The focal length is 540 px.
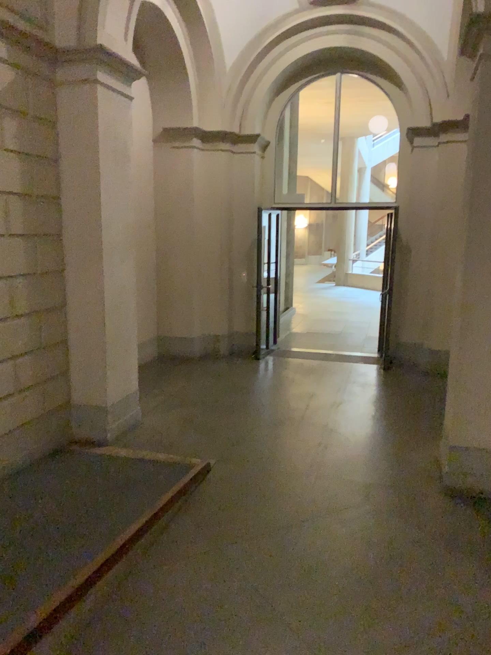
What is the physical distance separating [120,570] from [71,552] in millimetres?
271

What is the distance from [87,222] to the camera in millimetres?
4297

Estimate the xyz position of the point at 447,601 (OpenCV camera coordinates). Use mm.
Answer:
(990, 1357, 2680)

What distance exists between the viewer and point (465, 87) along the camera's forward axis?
3.85 meters

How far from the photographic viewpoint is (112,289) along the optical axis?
175 inches

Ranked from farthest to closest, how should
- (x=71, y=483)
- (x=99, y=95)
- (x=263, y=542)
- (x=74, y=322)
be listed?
(x=74, y=322), (x=99, y=95), (x=71, y=483), (x=263, y=542)

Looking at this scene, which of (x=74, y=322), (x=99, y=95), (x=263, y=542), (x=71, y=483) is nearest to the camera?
(x=263, y=542)

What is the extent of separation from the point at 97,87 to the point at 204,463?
2.96 meters

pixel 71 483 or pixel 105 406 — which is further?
pixel 105 406

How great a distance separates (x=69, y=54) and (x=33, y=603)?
3677mm

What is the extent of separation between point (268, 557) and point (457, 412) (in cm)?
169

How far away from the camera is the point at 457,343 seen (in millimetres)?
3797

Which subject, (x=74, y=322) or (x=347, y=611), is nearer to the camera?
(x=347, y=611)

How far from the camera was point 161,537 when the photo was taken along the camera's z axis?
10.4ft

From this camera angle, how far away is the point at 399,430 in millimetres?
4922

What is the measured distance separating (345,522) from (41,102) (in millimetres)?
3592

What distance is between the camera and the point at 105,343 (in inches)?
174

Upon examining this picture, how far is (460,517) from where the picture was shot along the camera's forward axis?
346 centimetres

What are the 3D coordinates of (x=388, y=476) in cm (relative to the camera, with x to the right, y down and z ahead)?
(105, 111, 402)

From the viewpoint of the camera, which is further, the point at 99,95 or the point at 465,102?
the point at 99,95

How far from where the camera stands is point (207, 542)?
10.3ft

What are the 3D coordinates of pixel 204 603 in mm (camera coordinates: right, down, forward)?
(-204, 1352, 2645)

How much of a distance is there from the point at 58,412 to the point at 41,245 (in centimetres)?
135
